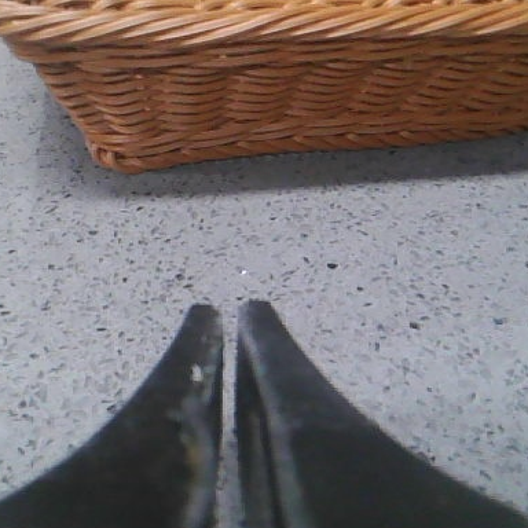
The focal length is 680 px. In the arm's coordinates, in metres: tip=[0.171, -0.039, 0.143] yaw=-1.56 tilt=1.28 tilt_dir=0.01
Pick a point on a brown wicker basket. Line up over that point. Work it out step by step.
Brown wicker basket: pixel (201, 25)
Going straight down, the gripper lands at: (213, 500)
Error right in the picture ≈ -0.008 m
Error up in the picture ≈ 0.098 m
Picture right, in the arm's axes = (cos(yaw), sin(yaw)) = (cos(-1.56), sin(-1.56)) = (0.011, -1.000)
Picture up, in the arm's axes = (-sin(yaw), cos(yaw)) = (1.000, 0.011)
Move = error right × picture right + error up × picture up = -0.008 × (0.011, -1.000) + 0.098 × (1.000, 0.011) = (0.098, 0.009) m
New position = tip + move = (0.171, -0.039) + (0.098, 0.009) = (0.269, -0.030) m
Distance to move = √(0.098² + 0.009²) = 0.098 m
Lined up already (within 0.02 m)? 0.098 ≥ 0.02, so no
